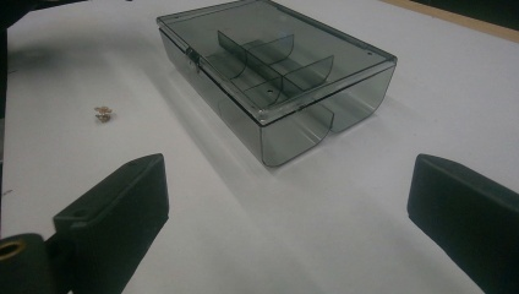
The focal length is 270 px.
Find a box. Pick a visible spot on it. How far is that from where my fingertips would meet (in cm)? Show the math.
Where the fingertips would meet: pixel (280, 162), depth ≈ 11.2 cm
Box: pixel (290, 79), depth ≈ 23.4 cm
Ahead = object depth − fingertip depth = 23.4 − 11.2 = 12.2 cm
Right of the fingertips ≈ 1.9 cm
Down from the fingertips ≈ -6.6 cm
Total distance = √(ahead² + right² + down²) = √(12.2² + 1.9² + (-6.6)²) = 14.0 cm
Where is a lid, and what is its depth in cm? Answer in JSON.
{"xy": [279, 60], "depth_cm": 29.2}
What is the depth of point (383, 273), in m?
0.137
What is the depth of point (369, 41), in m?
0.327
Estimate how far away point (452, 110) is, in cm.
23.0
